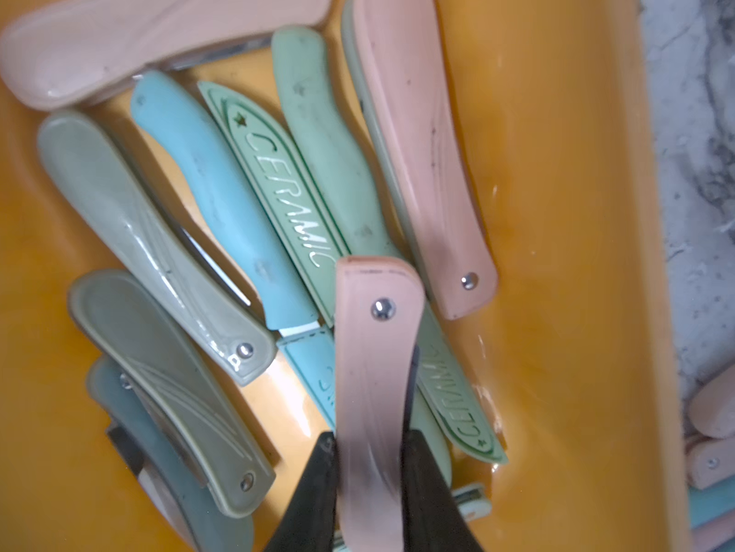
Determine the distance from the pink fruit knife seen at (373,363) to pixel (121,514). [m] Approximately 0.104 metres.
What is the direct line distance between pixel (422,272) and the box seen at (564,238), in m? Approximately 0.041 metres.
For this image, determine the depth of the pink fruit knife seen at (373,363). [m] Approximately 0.077 metres.
